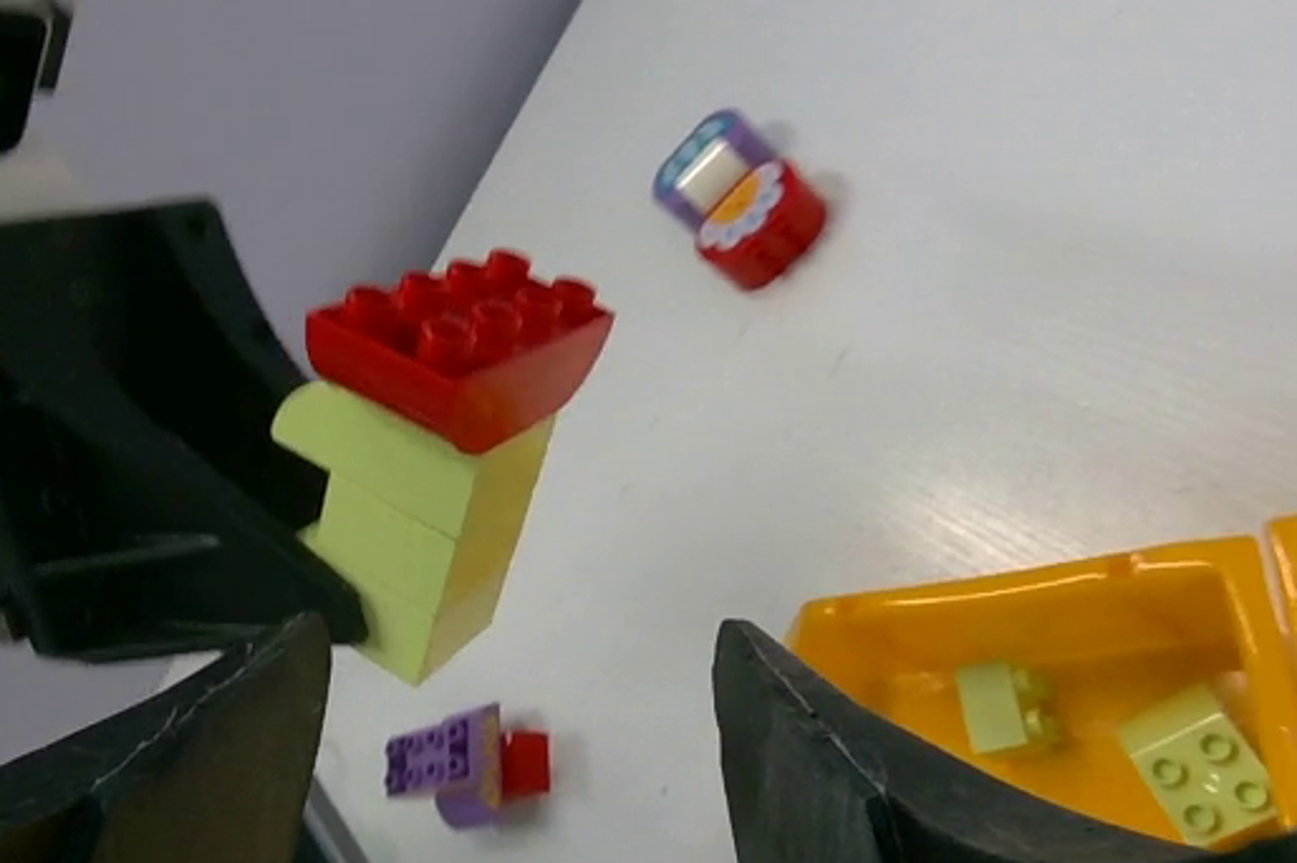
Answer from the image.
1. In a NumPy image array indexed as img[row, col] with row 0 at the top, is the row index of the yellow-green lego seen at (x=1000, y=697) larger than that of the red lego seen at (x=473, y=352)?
Yes
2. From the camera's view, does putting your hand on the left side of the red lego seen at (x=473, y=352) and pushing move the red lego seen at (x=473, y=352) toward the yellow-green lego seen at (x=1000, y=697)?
Yes
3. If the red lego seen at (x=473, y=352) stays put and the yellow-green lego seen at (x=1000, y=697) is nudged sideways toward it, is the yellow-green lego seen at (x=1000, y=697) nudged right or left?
Left
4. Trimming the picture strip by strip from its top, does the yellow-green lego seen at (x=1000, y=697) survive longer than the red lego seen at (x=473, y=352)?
Yes
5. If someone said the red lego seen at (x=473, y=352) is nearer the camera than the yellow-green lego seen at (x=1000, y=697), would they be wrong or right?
Right
